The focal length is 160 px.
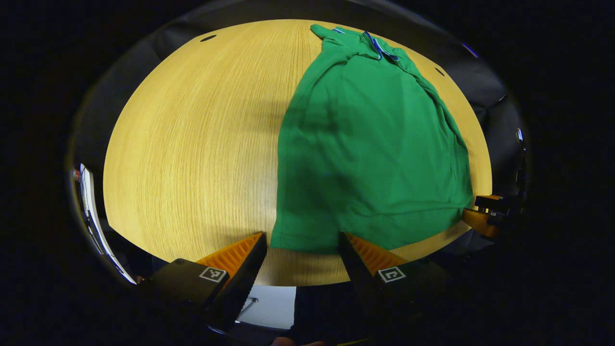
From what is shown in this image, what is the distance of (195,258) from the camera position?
12.6cm

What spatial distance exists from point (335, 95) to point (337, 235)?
18.4 centimetres

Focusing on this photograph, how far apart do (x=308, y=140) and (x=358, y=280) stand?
0.494 ft

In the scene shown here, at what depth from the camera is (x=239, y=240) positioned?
13.7cm

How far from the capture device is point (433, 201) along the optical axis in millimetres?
161

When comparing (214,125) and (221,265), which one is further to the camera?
(214,125)

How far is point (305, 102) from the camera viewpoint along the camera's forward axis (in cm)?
15.7

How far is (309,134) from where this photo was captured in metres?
0.153

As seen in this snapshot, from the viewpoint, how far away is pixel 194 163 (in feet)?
0.446

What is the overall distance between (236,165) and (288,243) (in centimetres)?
10.4

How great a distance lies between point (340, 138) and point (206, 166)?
0.482 ft

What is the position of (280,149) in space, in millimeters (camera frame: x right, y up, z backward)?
(-25, 30, -149)

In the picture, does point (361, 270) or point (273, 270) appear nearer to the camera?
point (361, 270)

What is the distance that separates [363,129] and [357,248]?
14.1cm

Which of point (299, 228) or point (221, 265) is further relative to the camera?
point (299, 228)

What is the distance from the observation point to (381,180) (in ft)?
0.508

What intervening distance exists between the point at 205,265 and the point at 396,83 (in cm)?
35.4

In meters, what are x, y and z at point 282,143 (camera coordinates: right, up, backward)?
(-0.024, 0.037, -0.150)

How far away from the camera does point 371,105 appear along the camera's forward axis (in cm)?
16.7

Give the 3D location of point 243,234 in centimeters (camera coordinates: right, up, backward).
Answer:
(-6.4, -6.8, -13.8)

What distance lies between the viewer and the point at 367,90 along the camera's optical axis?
0.171 m
